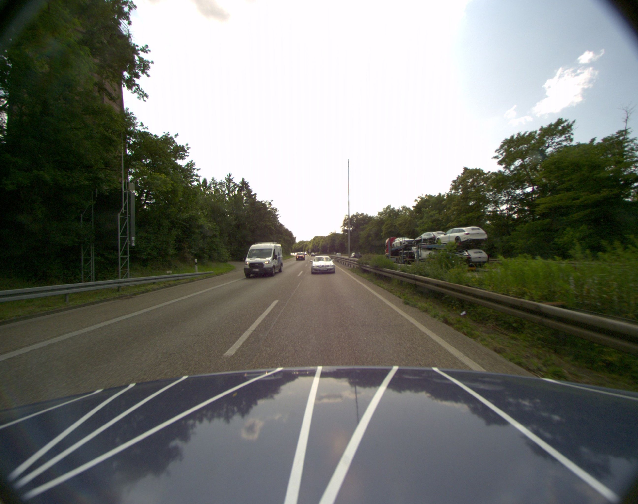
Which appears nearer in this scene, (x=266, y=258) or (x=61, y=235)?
(x=61, y=235)

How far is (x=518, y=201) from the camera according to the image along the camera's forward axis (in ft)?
79.4

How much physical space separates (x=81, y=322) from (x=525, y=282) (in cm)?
1056

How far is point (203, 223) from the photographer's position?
22.0 m

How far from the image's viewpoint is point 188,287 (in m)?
12.5

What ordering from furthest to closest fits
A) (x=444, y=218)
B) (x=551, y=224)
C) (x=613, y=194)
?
(x=444, y=218) → (x=551, y=224) → (x=613, y=194)

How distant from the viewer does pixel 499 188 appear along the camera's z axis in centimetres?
2451

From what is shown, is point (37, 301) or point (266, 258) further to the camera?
point (266, 258)

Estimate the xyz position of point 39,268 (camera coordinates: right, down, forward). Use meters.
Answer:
(-11.67, 0.60, 9.33)

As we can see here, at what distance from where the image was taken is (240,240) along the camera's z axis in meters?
38.8

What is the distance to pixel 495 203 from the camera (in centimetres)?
2614

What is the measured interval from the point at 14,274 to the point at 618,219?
3447cm

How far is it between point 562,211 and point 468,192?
11.6 meters

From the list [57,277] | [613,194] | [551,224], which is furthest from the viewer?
[551,224]

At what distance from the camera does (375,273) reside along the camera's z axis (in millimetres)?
11805

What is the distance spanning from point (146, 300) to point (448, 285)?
10.6m

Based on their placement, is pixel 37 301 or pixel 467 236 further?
pixel 467 236

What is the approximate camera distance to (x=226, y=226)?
27.2 m

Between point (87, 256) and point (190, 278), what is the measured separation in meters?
4.98

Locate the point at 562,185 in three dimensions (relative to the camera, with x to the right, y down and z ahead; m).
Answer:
(22.29, -6.33, 20.61)

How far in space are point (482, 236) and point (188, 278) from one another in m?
20.3

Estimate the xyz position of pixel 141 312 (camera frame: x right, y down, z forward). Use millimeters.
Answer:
(-5647, 1824, 7061)

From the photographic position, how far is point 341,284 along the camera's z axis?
1143cm
